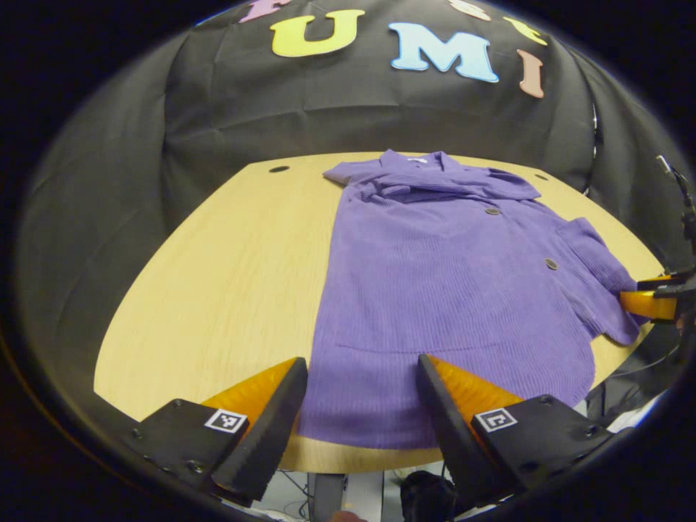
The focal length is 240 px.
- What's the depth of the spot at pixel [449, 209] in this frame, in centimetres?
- 30.4 cm or so.
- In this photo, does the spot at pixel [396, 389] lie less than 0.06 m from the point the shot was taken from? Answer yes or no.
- no
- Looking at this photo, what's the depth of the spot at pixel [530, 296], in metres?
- About 0.170 m from the camera.
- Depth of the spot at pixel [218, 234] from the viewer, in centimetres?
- The spot at pixel [218, 234] sits about 30.3 cm away.
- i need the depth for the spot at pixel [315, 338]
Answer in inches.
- Roughly 6.6 in from the viewpoint.
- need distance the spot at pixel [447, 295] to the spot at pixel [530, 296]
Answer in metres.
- Roughly 0.089 m in a straight line.
